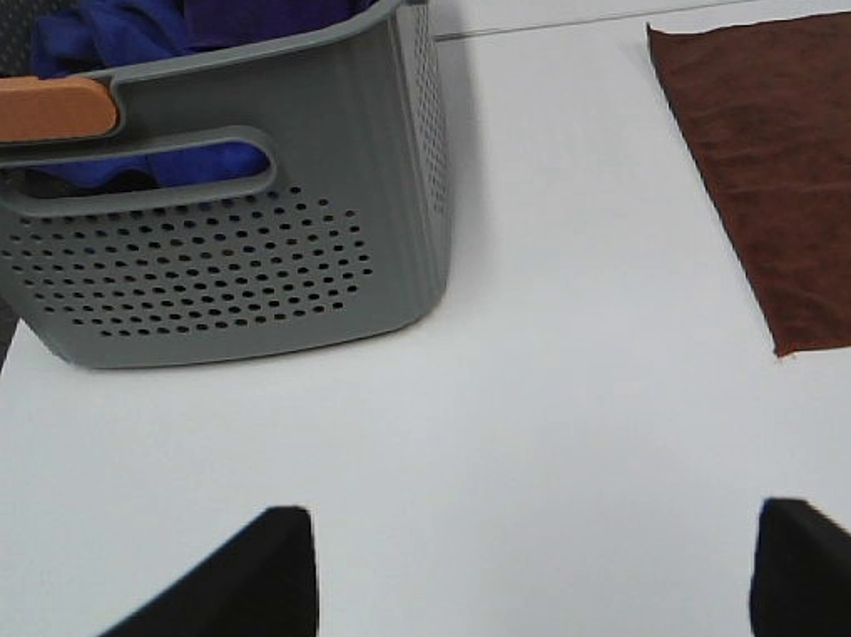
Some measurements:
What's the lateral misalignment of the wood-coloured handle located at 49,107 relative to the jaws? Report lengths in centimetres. 18.4 cm left.
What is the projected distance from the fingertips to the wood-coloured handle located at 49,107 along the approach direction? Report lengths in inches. Looks like 9.3 in.
